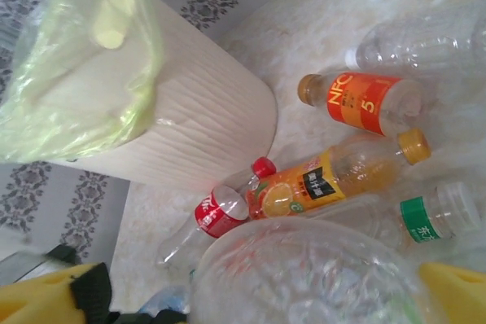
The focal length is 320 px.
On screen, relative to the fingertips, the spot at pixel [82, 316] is lower.
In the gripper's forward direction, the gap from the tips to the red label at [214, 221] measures 27.9 centimetres.
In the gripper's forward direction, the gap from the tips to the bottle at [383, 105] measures 21.5 centimetres.
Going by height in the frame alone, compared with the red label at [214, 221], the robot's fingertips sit lower.
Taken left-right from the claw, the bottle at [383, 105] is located 11.2 centimetres to the right.
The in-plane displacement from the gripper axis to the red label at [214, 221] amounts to 6.1 centimetres to the left and 19.0 centimetres down.
